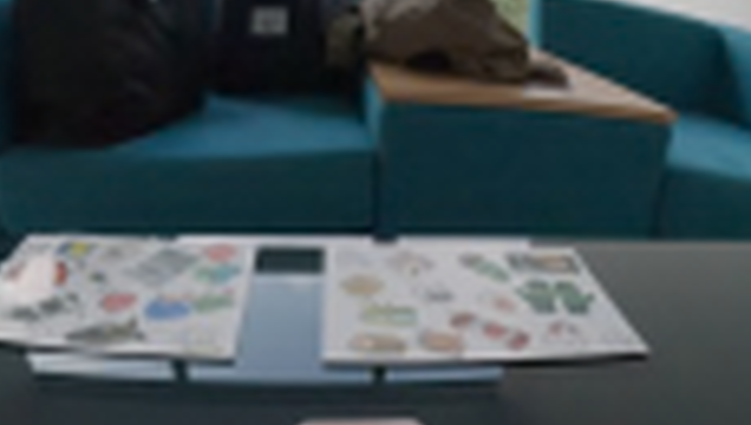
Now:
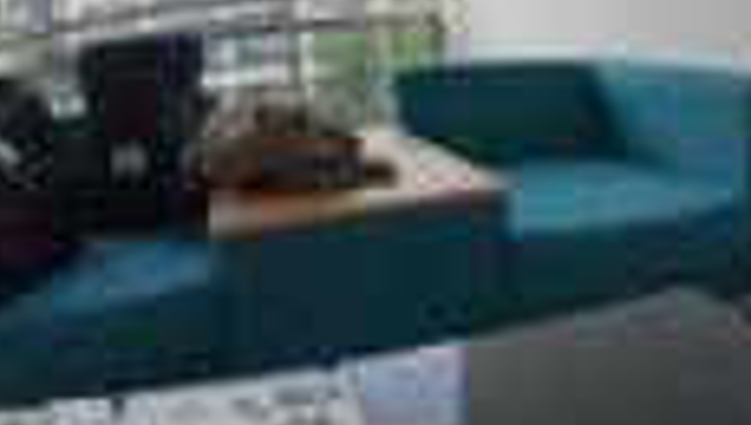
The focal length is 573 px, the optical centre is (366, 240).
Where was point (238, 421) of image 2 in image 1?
[473, 278]
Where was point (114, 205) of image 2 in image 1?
[242, 68]
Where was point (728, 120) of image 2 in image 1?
out of view
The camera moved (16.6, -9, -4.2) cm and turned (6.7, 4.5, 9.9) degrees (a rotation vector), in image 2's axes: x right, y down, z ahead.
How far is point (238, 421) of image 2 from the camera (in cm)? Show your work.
Match in image 1: (473, 278)
Lens distortion: too large to triangulate
Depth ~ 46.9 cm
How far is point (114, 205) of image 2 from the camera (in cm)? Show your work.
Match in image 1: (242, 68)
Lens distortion: too large to triangulate
Depth ~ 116.7 cm
